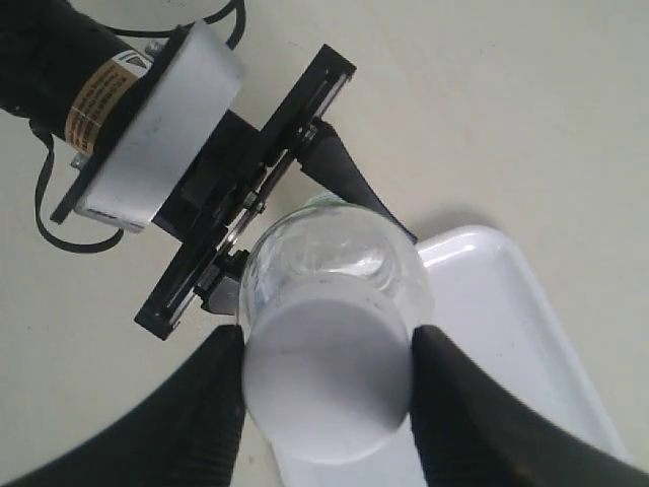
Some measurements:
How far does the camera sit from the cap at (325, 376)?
3.9 inches
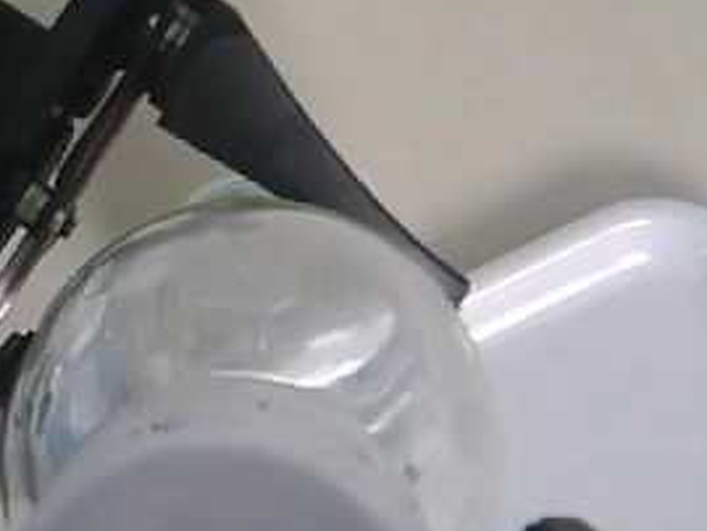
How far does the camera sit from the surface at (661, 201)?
14.0 inches
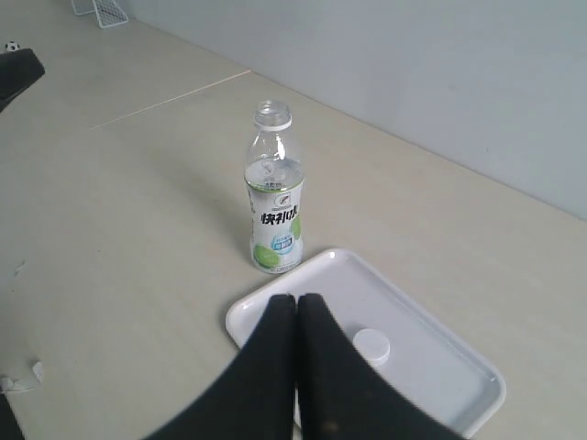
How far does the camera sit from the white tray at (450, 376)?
18.1 inches
